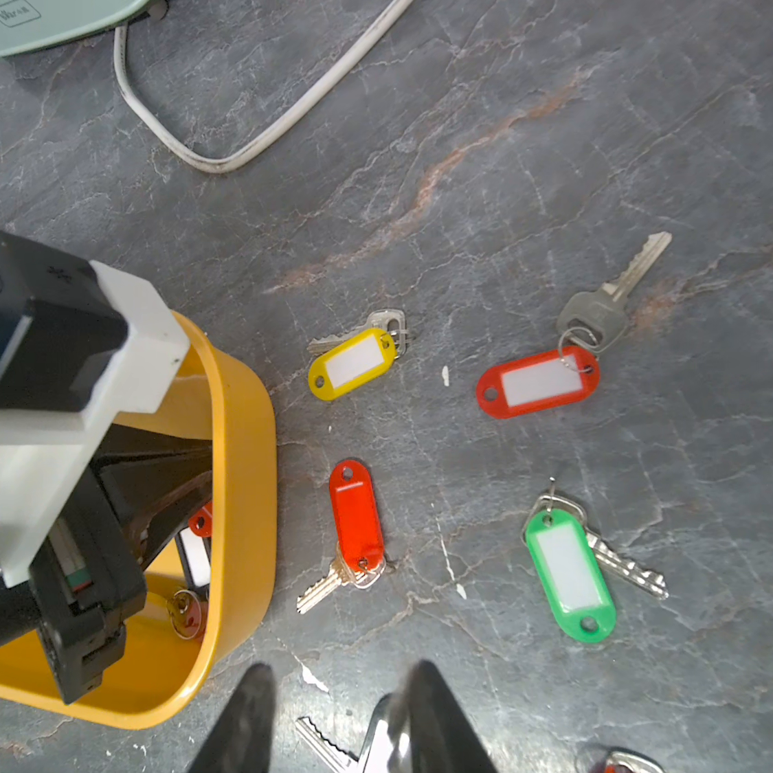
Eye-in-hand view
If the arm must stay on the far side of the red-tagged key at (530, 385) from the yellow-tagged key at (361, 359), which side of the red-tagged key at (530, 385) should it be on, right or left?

right

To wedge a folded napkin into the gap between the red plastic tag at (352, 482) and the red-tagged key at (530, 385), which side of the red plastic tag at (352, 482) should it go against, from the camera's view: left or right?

right

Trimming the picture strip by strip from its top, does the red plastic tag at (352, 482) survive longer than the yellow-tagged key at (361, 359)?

yes

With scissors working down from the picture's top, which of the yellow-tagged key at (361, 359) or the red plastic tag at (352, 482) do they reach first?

the yellow-tagged key

